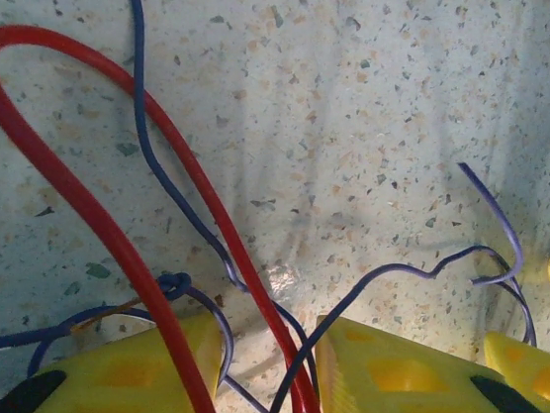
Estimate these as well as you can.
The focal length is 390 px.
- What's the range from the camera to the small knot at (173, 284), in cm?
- 8.8 centimeters.
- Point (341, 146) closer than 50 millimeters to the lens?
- No.
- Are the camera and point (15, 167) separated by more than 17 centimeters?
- No.
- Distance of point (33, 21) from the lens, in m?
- 0.066 meters.
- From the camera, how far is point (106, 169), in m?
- 0.077 meters.
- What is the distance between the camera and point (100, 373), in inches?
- 2.5 inches.
